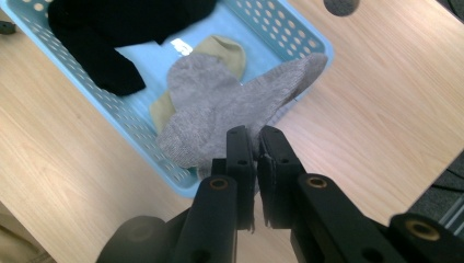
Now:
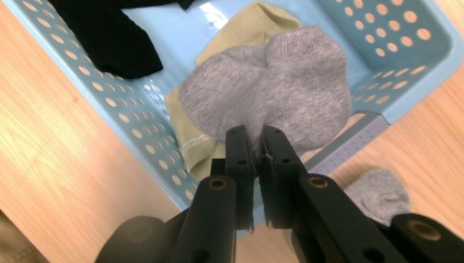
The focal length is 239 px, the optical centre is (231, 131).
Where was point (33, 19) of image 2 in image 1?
[55, 54]
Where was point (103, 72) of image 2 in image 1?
[101, 89]
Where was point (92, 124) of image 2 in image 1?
[92, 134]
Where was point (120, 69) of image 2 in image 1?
[114, 87]
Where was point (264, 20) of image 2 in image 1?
[217, 47]
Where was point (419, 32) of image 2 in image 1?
[310, 43]
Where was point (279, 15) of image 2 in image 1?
[227, 43]
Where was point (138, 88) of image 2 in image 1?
[127, 102]
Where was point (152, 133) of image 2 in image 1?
[139, 129]
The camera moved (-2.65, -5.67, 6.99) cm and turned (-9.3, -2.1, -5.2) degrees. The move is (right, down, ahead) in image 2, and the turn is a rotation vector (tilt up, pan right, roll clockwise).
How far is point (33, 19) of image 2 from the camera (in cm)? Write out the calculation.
Same point in image 1: (55, 54)
Lens distortion: small
Without the rotation = (55, 54) rotated by (9.3, 2.1, 5.2) degrees = (66, -5)
Parallax in x = 66 - 33 = 33 px
Pixels from centre = 66 - 231 = -165 px
Depth = (focal length * move right - pixels from centre * move ahead) / parallax = (239 * (-2.65) - (-165) * 6.99) / 33 = (-633.35 - (-1153.35)) / 33 = 520 / 33 = 15.8 cm
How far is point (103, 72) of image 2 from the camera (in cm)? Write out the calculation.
Same point in image 1: (101, 89)
Lens distortion: small
Without the rotation = (101, 89) rotated by (9.3, 2.1, 5.2) degrees = (113, 37)
Parallax in y = 37 - 72 = -35 px
Pixels from centre = 37 - 131 = -94 px
Depth = (focal length * move down - pixels from centre * move ahead) / parallax = (239 * (-5.67) - (-94) * 6.99) / (-35) = (-1355.13 - (-657.06)) / (-35) = -698.07 / (-35) = 19.9 cm
